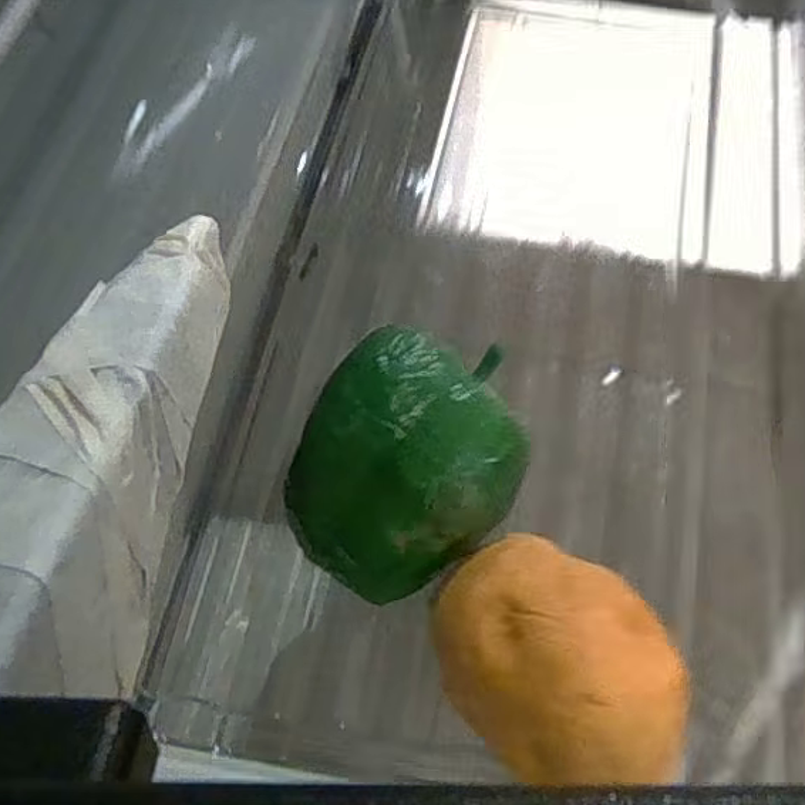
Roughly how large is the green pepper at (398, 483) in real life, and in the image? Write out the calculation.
Actual size ≈ 8.9 cm
Opposite edges: (349, 588), (458, 359)
Size in pixels = √((458 − 349)² + (588 − 359)²) = 254 px
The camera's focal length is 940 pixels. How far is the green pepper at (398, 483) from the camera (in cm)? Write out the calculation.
Distance from the camera = focal length × actual size ÷ size in pixels = 940 × 8.9 ÷ 254 = 32.9 cm
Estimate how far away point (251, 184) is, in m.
0.46
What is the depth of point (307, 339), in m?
0.41
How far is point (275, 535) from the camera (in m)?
0.36
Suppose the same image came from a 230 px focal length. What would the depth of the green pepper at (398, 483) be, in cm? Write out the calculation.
Distance from the camera = focal length × actual size ÷ size in pixels = 230 × 8.9 ÷ 254 = 8.1 cm
